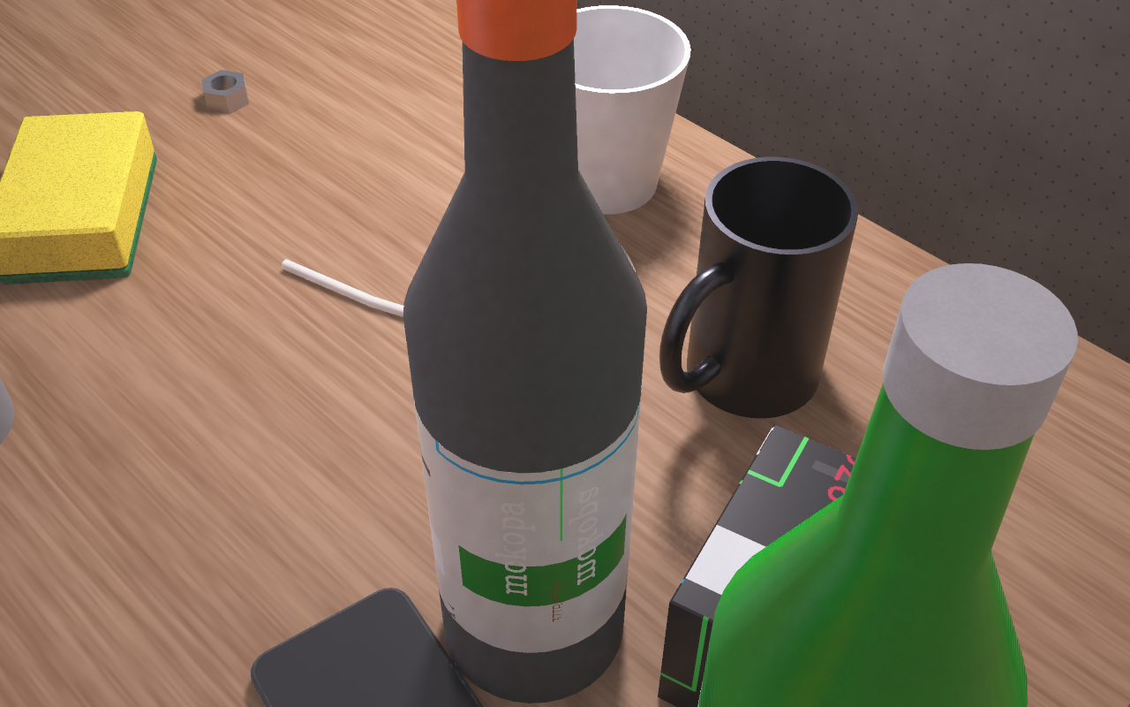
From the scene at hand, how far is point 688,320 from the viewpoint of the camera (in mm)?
526

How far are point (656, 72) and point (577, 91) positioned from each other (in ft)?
0.262

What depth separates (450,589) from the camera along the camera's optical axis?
0.453 m

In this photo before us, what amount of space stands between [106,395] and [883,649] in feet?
1.494

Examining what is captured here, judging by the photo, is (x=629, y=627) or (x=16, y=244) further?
(x=16, y=244)

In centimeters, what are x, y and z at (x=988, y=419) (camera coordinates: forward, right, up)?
(20.8, 7.3, -1.1)

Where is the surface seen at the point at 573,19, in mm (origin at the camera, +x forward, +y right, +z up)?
(300, 2, 82)

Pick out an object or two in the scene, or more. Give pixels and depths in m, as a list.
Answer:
- sponge (74, 197): 0.650 m
- cup (630, 116): 0.636 m

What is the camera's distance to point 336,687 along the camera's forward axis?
1.586 feet

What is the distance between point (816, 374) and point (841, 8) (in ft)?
0.864

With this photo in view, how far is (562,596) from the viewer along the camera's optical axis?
43.4cm

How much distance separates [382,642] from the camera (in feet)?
1.632

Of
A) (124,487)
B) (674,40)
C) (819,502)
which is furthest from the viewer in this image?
(674,40)

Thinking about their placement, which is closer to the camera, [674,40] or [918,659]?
[918,659]

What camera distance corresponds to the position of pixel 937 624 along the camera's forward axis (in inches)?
9.86

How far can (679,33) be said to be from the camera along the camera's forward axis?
66.0cm

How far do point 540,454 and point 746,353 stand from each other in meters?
0.212

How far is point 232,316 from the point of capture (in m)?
0.638
